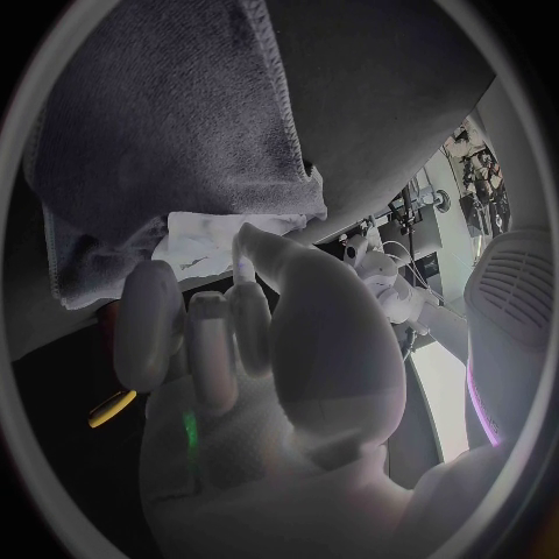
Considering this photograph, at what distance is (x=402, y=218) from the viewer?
54.4 centimetres

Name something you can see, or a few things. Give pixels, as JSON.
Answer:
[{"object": "mask", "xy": [192, 247]}, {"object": "mat", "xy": [162, 117]}]

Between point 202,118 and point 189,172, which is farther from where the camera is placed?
point 189,172

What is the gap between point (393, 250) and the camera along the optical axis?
1.020 meters

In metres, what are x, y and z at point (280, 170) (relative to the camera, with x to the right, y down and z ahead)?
(0.003, -0.056, 0.092)

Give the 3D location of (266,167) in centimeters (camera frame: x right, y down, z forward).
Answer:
(-0.5, -5.6, 8.8)

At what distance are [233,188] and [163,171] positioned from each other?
46 mm

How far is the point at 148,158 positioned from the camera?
0.049 metres

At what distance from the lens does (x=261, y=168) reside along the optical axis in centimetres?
8.8

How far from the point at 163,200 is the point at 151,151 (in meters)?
0.030

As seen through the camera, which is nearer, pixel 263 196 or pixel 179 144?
pixel 179 144

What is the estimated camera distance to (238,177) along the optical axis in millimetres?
90

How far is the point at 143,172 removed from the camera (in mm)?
53

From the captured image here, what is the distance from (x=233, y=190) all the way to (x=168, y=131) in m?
0.056

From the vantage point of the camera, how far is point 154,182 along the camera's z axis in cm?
6.2

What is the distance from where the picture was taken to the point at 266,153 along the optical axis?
79mm

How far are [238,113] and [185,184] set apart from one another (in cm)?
4.4

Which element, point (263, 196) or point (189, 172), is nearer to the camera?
point (189, 172)
